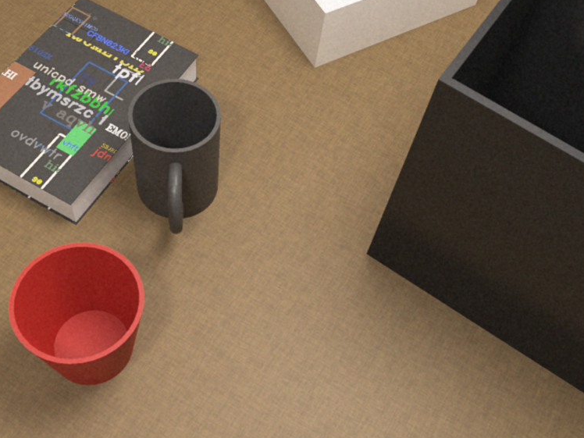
<question>The book @ (73, 106) — depth?</question>
<answer>63.5 cm.</answer>
<question>What is the distance between the cup @ (79, 311) and the book @ (73, 106), measured point to point?</question>
<answer>17.4 cm.</answer>
<question>How much distance separates the camera from the point at (104, 372)?</question>
<answer>52.6 cm.</answer>
<question>Can you estimate how far the point at (142, 272) is from the mug @ (175, 127)?</question>
<answer>12.1 cm.</answer>
<question>Estimate the camera's range to the point at (84, 394).</question>
<answer>55.0 cm.</answer>
<question>Tell me the distance from the camera to the cup @ (79, 311).</question>
<answer>57.3 cm.</answer>
